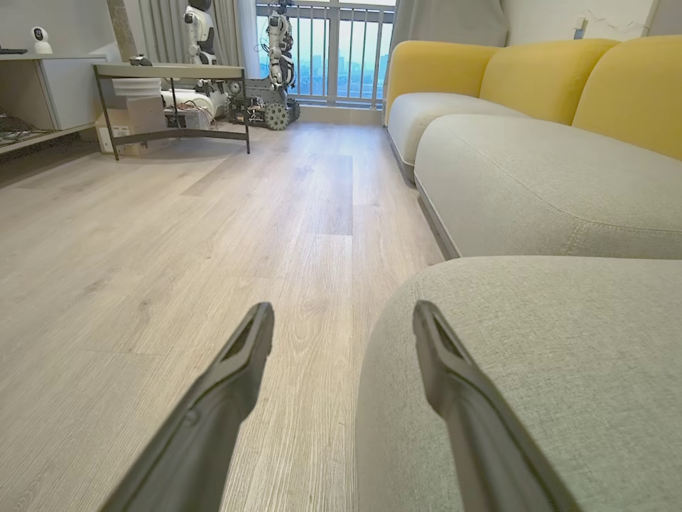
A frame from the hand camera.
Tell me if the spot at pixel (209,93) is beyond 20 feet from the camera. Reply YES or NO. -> NO
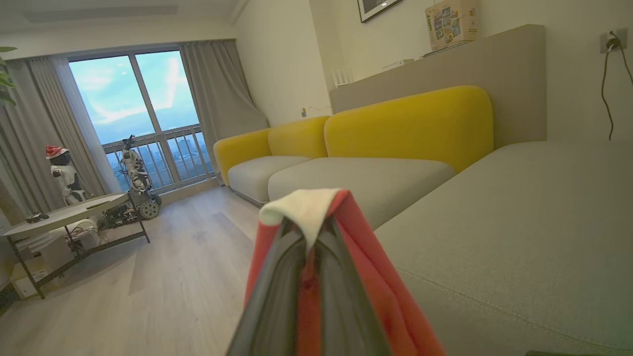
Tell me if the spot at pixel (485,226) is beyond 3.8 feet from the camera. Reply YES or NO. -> NO
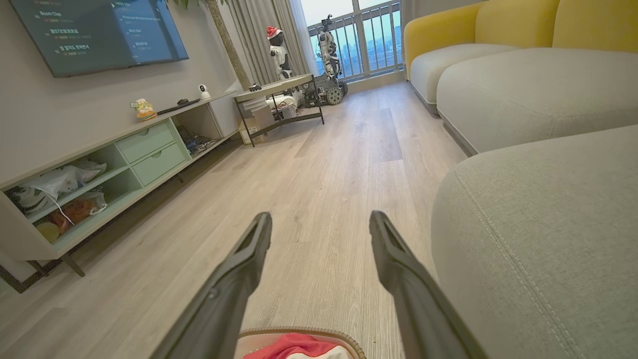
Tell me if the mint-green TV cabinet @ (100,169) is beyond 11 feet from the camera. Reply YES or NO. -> NO
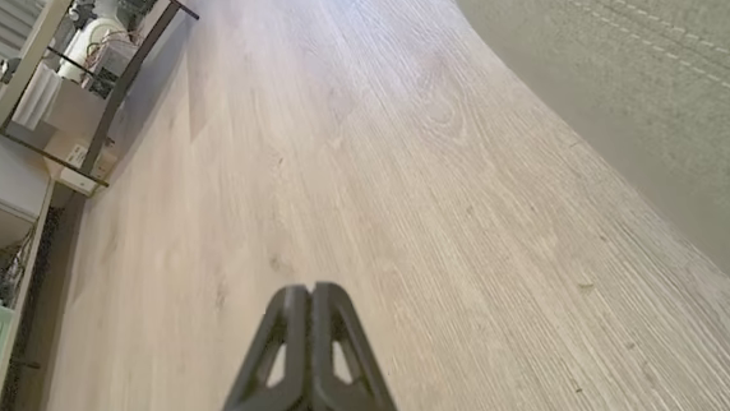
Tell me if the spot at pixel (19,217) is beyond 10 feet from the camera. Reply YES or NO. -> NO
